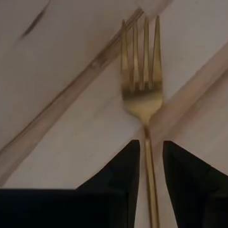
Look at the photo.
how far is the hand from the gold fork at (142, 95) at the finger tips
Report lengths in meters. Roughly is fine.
Approximately 0.04 meters
